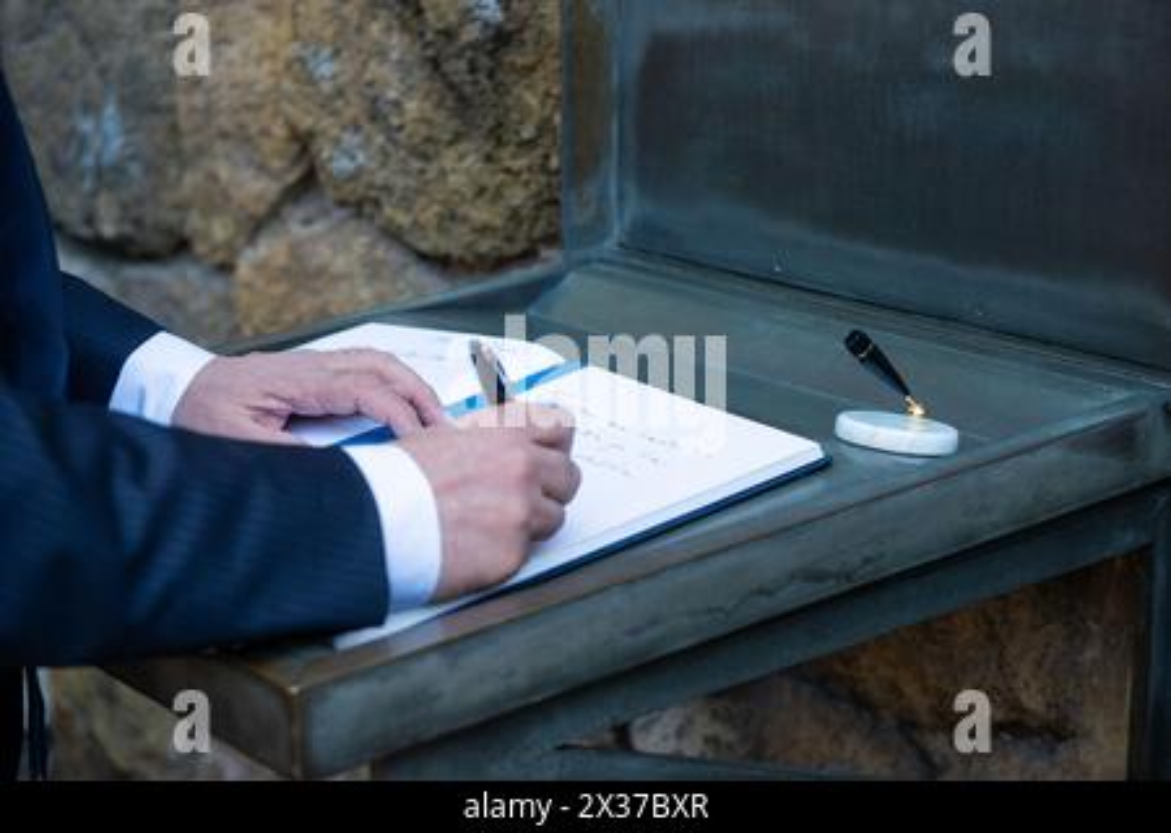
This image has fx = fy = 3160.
**Question:** What's the depth of the dark suit sleeve at (100,339) in this frame? No need to be exact.
**Answer:** Approximately 7 feet

**Question:** Range to the pen holder? No need to be exact.
**Answer:** Approximately 7 feet

**Question:** What is the true 3D distance from the open guest book at (612,446) to the spot at pixel (573,141)? No need to be exact.
**Answer:** Approximately 2 feet

**Question:** From this vantage point, how far off is the spot at pixel (573,141)? No need to be exact.
**Answer:** Approximately 8 feet

